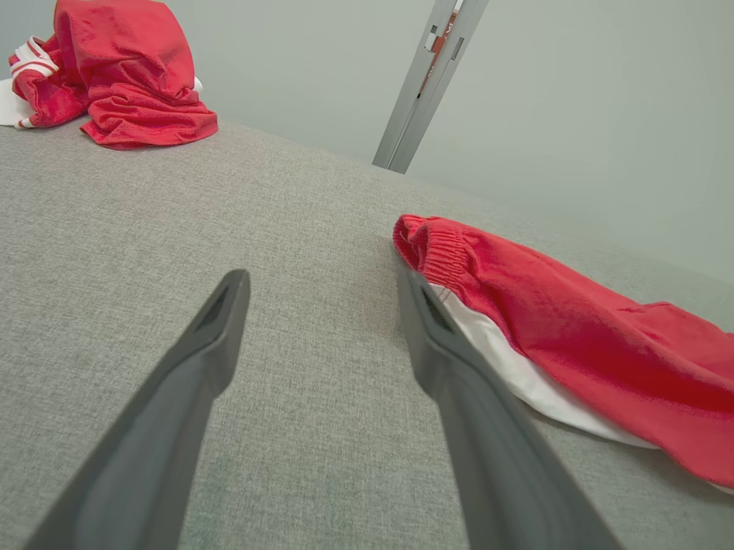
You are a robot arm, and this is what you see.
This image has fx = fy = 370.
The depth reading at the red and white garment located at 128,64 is 30.9 cm.
